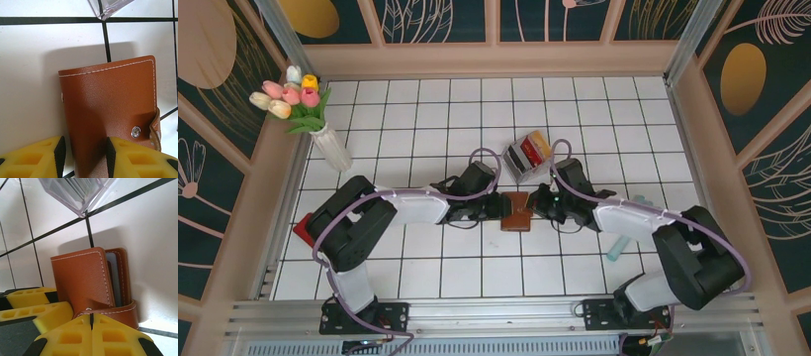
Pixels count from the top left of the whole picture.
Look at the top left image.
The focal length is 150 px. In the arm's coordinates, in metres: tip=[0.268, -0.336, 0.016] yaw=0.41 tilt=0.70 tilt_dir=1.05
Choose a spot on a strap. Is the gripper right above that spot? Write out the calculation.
Strap: at (156, 128)
Going straight down, the gripper lands at: (85, 143)
Error right in the image ~ 0.053 m
Error up in the image ~ 0.004 m
Image right, in the arm's axes = (cos(yaw), sin(yaw)) = (cos(0.41), sin(0.41)) = (0.917, 0.399)
Image up, in the arm's axes = (-sin(yaw), cos(yaw)) = (-0.399, 0.917)
Move = error right * image right + error up * image up = 0.053 * (0.917, 0.399) + 0.004 * (-0.399, 0.917) = (0.047, 0.025) m
Target = tip + move = (0.268, -0.336) + (0.047, 0.025) = (0.315, -0.311) m
Length of the move = sqrt(0.047**2 + 0.025**2) = 0.053 m
Lined up (within 0.02 m)? 0.053 >= 0.02, so no
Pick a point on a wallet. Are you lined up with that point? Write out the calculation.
Wallet: at (109, 107)
Going straight down, the gripper lands at: (85, 143)
Error right in the image ~ 0.011 m
Error up in the image ~ 0.023 m
Image right, in the arm's axes = (cos(yaw), sin(yaw)) = (cos(0.41), sin(0.41)) = (0.917, 0.399)
Image up, in the arm's axes = (-sin(yaw), cos(yaw)) = (-0.399, 0.917)
Move = error right * image right + error up * image up = 0.011 * (0.917, 0.399) + 0.023 * (-0.399, 0.917) = (0.001, 0.025) m
Target = tip + move = (0.268, -0.336) + (0.001, 0.025) = (0.269, -0.311) m
Length of the move = sqrt(0.001**2 + 0.025**2) = 0.025 m
Lined up (within 0.02 m)? 0.025 >= 0.02, so no
